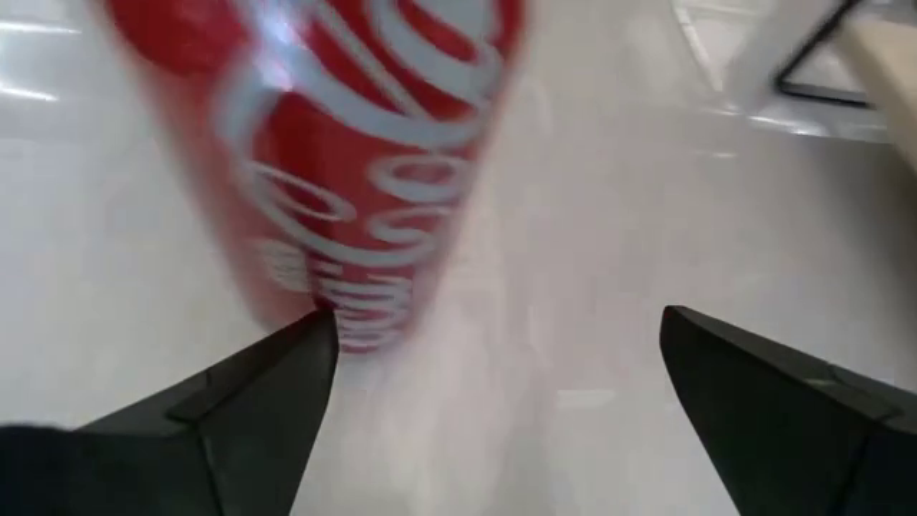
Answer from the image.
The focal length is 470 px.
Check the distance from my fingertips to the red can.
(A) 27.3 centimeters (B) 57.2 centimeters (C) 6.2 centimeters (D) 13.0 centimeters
(C) 6.2 centimeters
